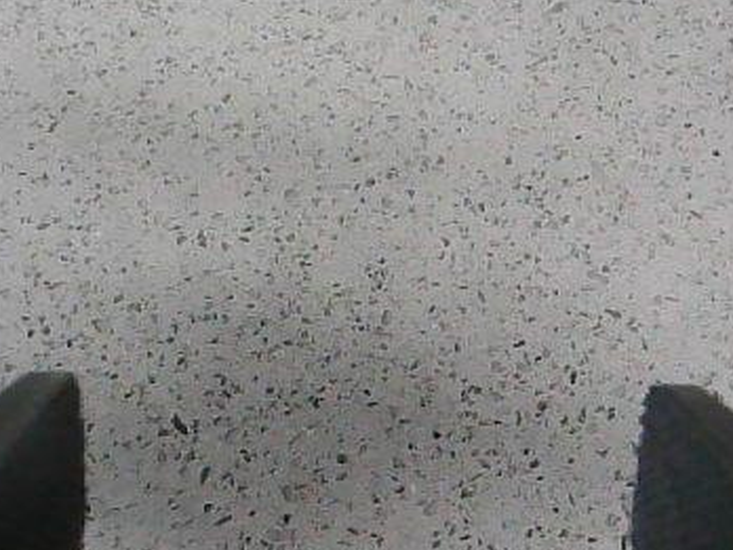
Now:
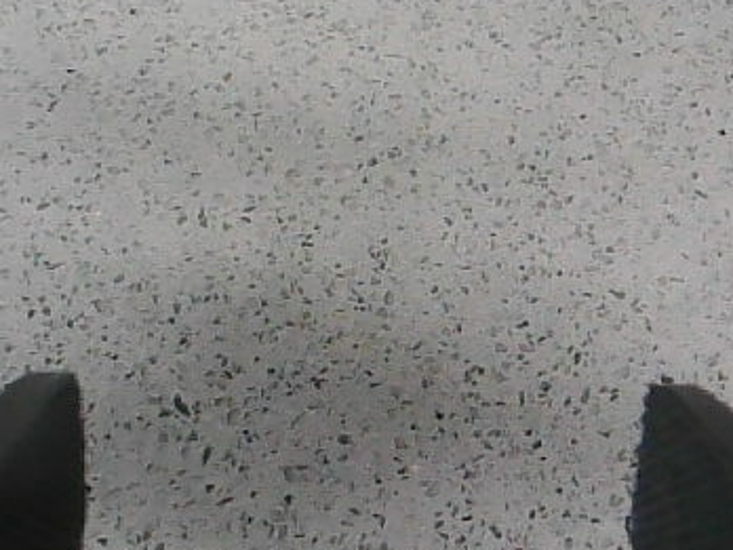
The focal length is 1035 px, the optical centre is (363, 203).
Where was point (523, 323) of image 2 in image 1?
[520, 342]
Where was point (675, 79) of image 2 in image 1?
[669, 100]
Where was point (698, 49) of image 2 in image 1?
[692, 71]
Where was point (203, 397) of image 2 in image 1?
[201, 416]
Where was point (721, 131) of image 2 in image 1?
[715, 152]
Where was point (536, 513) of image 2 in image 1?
[533, 532]
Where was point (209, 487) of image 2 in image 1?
[207, 507]
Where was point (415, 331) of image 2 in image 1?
[413, 351]
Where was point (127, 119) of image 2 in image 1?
[127, 139]
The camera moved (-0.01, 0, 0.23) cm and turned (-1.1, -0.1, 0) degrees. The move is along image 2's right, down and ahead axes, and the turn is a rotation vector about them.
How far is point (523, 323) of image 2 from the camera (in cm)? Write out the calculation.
Match in image 1: (520, 342)
Lens distortion: small
Corrected for the turn = (520, 342) rotated by (1.1, 0.1, 0) degrees = (521, 322)
Parallax in x = 521 - 523 = -2 px, too small to triangulate
Depth ≈ 26.2 cm
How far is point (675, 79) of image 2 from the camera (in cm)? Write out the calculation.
Match in image 1: (669, 100)
Lens distortion: small
Corrected for the turn = (669, 100) rotated by (1.1, 0.1, 0) degrees = (672, 80)
Parallax in x = 672 - 675 = -3 px, too small to triangulate
Depth ≈ 29.7 cm
